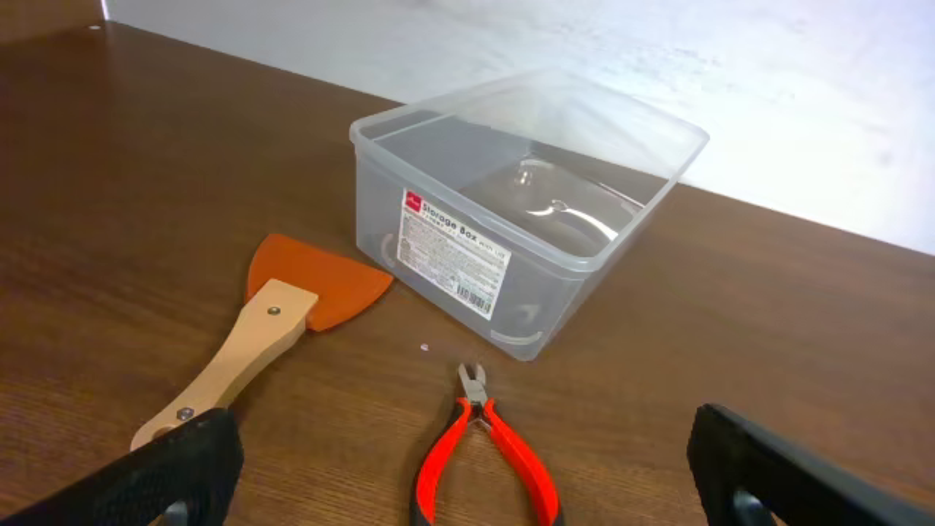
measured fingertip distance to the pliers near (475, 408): 18.7 centimeters
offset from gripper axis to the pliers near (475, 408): right: 0.4 centimeters; down: 12.4 centimeters
